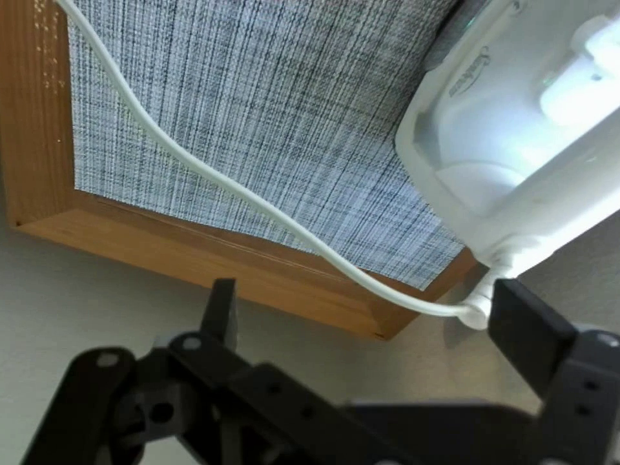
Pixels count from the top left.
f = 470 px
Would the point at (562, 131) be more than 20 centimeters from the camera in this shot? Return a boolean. True
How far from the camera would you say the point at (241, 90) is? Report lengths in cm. Roughly 32.2 centimeters.
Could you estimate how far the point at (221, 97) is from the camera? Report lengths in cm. Roughly 32.7 centimeters.
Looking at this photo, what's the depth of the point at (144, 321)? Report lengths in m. Roughly 0.640 meters.
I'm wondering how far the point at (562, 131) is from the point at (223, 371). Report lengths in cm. Roughly 23.5 centimeters.
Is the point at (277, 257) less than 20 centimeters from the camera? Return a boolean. False
